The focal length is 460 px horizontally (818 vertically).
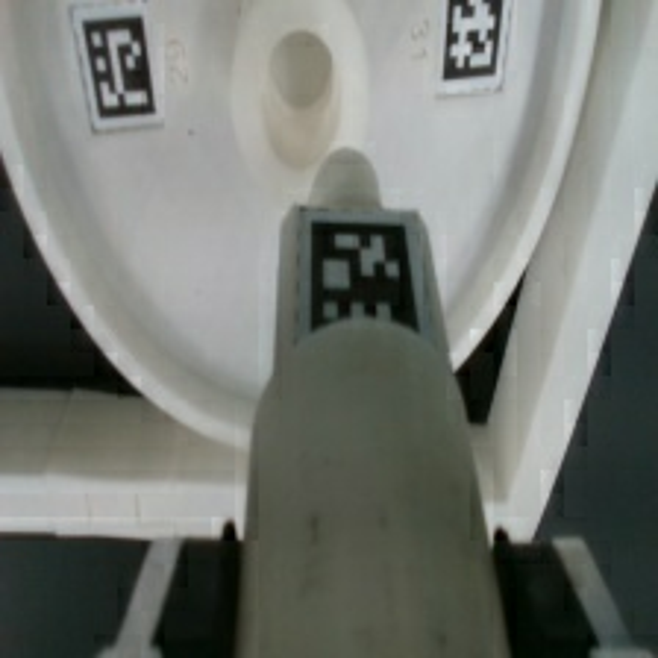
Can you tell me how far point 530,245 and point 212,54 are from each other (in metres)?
0.131

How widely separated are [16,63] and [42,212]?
2.8cm

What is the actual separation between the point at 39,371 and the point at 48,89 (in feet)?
0.258

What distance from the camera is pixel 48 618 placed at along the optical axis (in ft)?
0.869

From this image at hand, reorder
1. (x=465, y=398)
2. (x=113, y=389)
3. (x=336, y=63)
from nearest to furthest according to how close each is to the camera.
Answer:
(x=336, y=63) → (x=113, y=389) → (x=465, y=398)

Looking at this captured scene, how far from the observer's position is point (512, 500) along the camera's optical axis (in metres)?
0.217

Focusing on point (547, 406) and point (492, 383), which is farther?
point (492, 383)

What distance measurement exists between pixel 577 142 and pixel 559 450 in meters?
0.077

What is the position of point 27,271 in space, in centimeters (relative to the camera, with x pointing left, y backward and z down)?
(12.4, -18.8, -1.2)

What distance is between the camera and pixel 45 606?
262 mm

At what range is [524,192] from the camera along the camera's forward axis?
190 mm

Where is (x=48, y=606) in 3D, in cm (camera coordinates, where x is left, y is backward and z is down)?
(16.1, -26.2, 9.0)

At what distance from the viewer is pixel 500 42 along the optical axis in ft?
0.572

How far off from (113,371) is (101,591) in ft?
0.313

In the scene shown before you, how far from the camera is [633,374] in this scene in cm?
24.0

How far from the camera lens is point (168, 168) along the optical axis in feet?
0.585

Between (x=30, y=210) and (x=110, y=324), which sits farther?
(x=110, y=324)

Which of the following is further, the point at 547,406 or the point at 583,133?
the point at 547,406

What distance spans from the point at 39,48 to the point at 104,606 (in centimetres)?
18.3

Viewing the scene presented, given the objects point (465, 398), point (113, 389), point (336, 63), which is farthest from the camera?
point (465, 398)

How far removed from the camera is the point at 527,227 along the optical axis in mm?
189

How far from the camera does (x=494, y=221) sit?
19.8cm

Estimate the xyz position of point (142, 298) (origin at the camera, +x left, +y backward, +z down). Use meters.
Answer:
(0.078, -0.189, -0.006)
